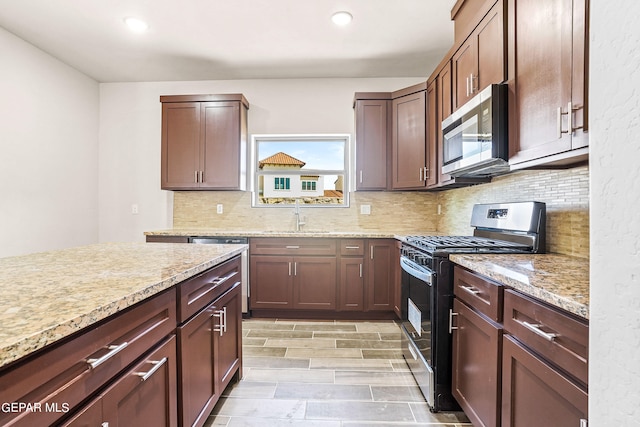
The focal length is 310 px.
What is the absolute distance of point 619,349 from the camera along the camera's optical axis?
50cm

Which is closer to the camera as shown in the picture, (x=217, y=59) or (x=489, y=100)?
(x=489, y=100)

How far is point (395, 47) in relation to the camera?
3.00 metres

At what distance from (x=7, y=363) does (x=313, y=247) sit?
2.61m

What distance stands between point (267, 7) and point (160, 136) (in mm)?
2139

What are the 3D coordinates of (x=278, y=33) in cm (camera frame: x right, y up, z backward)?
(-37, 159, -277)

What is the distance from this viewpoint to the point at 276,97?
3701 mm

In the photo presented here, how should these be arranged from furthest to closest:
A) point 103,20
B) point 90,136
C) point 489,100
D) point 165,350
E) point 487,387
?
point 90,136
point 103,20
point 489,100
point 487,387
point 165,350

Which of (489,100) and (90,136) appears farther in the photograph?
(90,136)

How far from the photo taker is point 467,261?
150 cm

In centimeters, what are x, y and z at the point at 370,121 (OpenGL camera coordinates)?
(53, 97, -331)

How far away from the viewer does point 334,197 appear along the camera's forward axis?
3744mm

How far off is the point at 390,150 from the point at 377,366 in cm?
209

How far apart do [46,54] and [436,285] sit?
4.13 meters

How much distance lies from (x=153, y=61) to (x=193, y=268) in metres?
2.98

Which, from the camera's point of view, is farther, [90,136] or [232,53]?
[90,136]

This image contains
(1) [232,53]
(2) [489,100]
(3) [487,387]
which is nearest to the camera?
(3) [487,387]

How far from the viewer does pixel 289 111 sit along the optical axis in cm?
370

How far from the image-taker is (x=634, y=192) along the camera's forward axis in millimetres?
477

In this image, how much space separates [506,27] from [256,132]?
2.70 meters

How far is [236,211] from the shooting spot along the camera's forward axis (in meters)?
3.72

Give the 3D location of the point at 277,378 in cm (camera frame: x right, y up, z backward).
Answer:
(-28, -107, -203)

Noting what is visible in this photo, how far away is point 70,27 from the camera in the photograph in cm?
269
